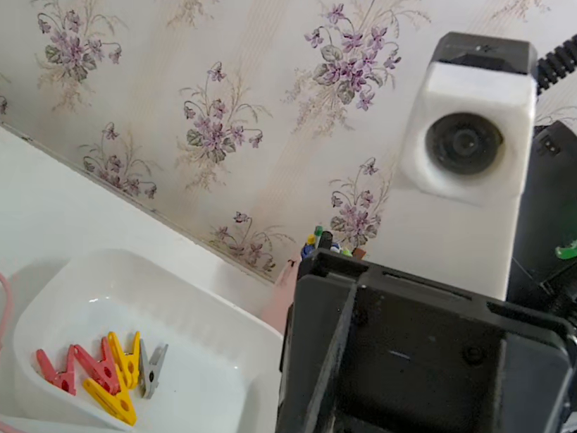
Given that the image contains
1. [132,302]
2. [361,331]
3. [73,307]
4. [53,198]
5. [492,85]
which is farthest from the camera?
[53,198]

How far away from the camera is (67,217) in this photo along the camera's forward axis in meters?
0.567

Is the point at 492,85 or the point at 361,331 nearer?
the point at 492,85

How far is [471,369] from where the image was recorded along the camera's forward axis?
0.514ft

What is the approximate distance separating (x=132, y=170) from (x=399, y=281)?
0.603 m

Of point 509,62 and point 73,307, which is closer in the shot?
point 509,62

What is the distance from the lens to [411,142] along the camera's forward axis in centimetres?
14.8

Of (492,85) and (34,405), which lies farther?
(34,405)

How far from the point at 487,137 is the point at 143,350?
414 millimetres

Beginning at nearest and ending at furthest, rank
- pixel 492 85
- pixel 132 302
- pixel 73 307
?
pixel 492 85 < pixel 73 307 < pixel 132 302

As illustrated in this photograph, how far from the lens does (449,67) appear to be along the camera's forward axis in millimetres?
137

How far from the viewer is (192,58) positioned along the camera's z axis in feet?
2.008

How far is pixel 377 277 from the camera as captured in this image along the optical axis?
0.170 metres

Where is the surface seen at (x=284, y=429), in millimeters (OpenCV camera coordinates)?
(-1, 54, 130)

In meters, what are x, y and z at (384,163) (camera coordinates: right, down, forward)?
(0.130, -0.068, 0.632)

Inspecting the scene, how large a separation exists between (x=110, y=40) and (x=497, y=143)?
0.594m

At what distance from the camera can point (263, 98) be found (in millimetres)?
620

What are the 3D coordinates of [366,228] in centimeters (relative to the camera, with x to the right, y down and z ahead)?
(11.4, 1.5, 68.1)

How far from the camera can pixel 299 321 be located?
0.506ft

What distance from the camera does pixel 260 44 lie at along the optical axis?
0.589 m

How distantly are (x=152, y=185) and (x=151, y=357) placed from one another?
291 mm

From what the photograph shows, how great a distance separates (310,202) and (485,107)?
1.792 ft

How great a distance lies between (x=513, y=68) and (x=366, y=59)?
0.466 metres
